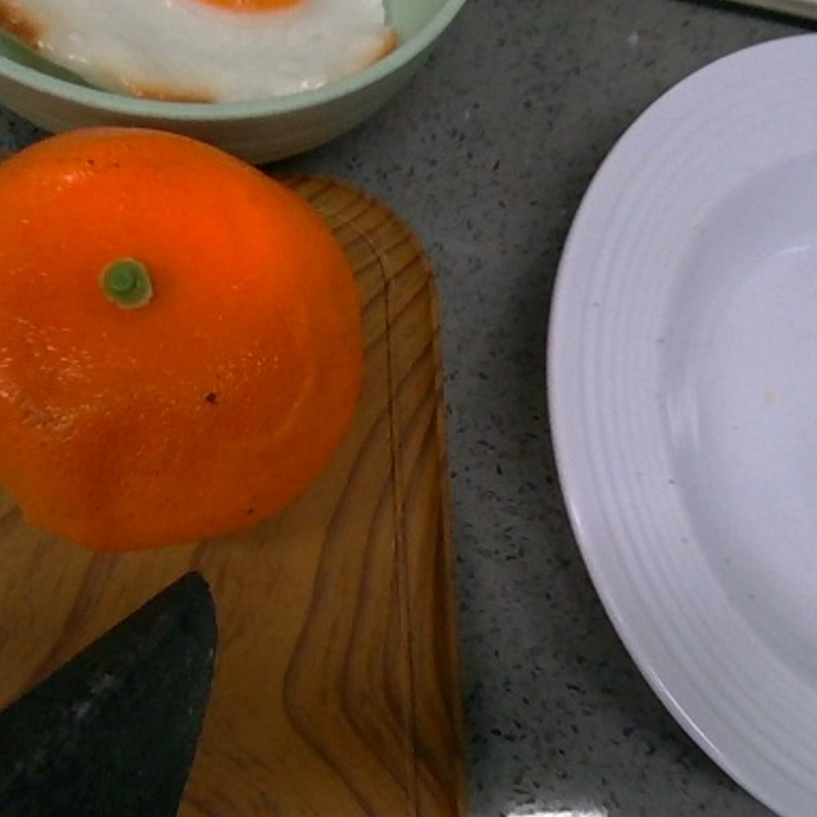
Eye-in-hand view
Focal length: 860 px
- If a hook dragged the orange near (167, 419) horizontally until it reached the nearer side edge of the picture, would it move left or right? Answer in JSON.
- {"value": "left"}
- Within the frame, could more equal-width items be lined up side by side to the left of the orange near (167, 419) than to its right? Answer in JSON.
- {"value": "no"}
